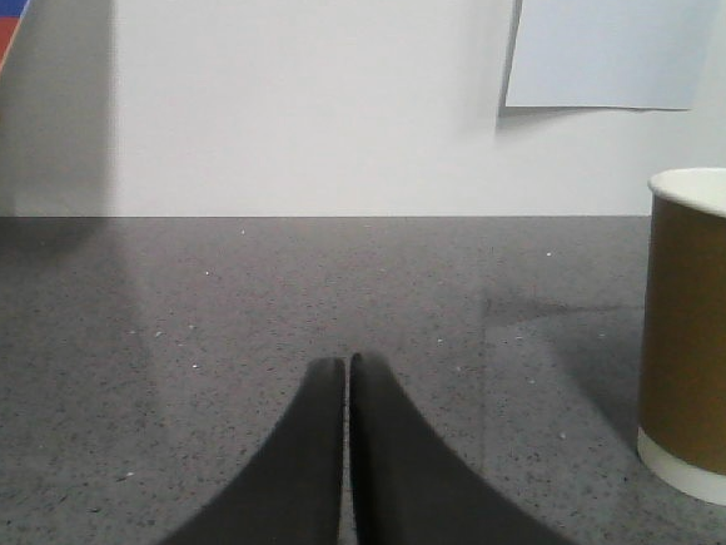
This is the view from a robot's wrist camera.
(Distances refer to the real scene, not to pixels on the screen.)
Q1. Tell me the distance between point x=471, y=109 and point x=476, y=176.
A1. about 2.8 in

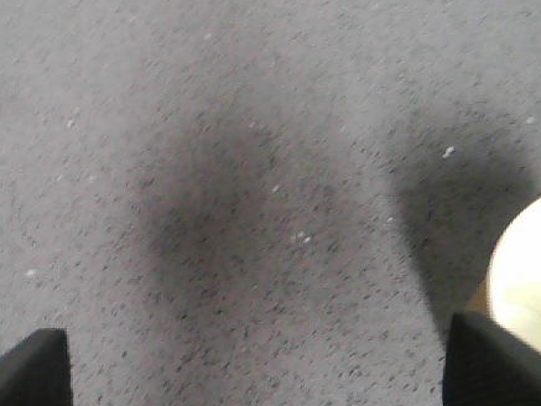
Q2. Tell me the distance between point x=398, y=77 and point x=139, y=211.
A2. about 7.3 in

